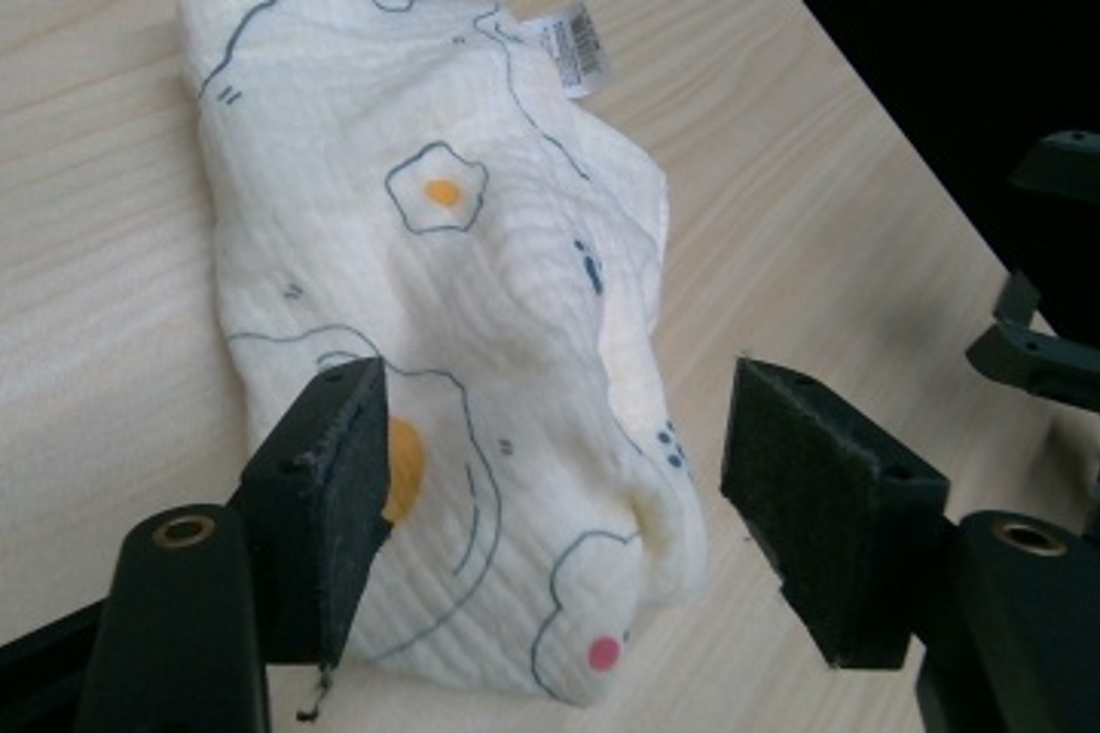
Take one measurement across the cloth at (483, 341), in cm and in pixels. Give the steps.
Actual size ≈ 11.0 cm
Endpoints: (239, 369), (652, 322)
Size in the image = √((652 − 239)² + (369 − 322)²) = 416 px
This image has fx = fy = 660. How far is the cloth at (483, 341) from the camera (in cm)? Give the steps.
Distance from the camera = focal length × actual size / size in the image = 660 × 11.0 / 416 = 17.5 cm
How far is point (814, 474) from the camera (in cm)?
8.0
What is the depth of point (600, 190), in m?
0.20
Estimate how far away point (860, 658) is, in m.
0.07
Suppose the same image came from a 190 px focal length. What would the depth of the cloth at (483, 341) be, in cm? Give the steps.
Distance from the camera = focal length × actual size / size in the image = 190 × 11.0 / 416 = 5.0 cm
